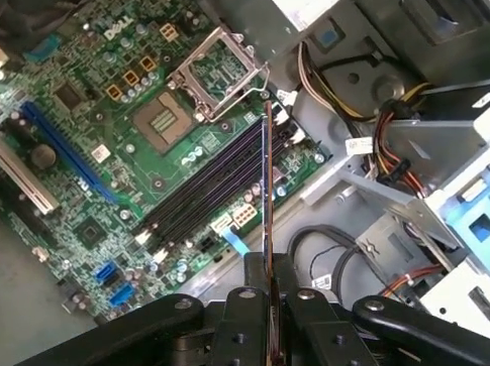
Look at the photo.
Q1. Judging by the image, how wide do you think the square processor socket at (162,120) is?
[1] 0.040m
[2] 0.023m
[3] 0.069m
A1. [1]

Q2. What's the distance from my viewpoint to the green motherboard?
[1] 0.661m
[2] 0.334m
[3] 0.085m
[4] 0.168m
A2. [2]

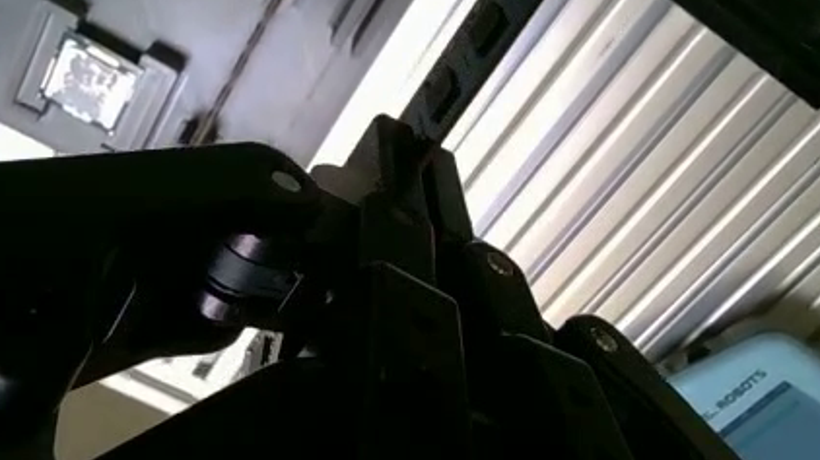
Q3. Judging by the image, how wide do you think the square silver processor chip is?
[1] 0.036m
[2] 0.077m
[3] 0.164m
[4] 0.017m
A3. [1]

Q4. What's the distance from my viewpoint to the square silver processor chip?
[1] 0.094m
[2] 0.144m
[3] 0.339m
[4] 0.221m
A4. [3]

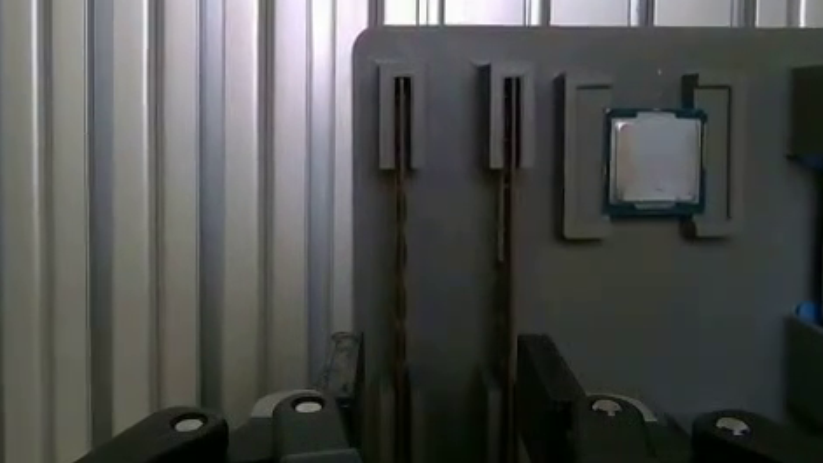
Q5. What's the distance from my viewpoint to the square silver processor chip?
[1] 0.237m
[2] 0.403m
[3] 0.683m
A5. [1]

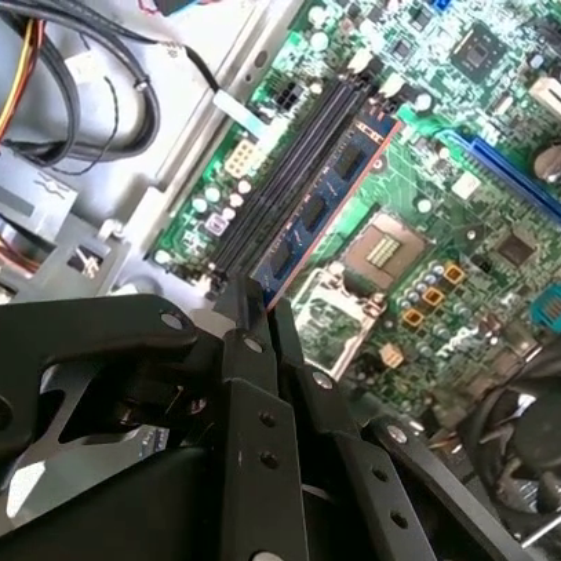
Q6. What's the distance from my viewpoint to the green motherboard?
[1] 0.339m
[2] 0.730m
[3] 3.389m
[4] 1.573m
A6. [1]

